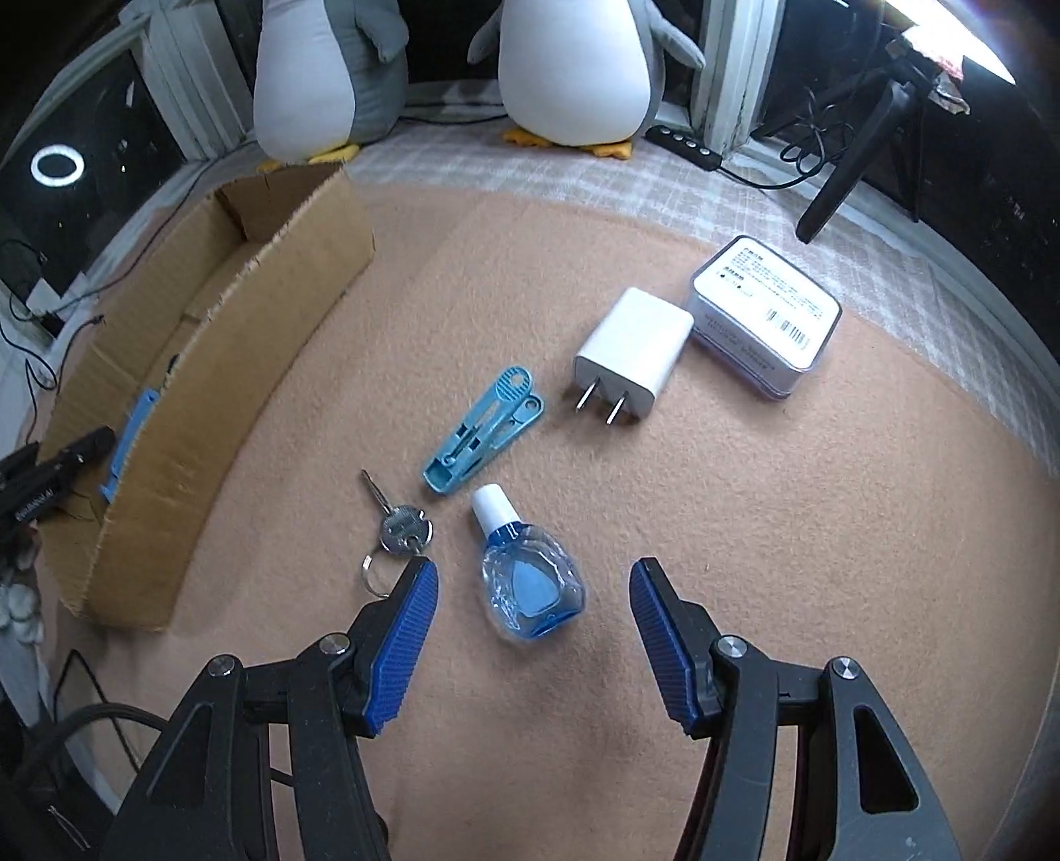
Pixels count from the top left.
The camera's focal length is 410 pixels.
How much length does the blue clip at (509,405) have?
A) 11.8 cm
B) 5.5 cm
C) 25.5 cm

B

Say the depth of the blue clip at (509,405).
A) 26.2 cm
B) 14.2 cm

B

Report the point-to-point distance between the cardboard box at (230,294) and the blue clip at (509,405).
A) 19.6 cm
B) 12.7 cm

B

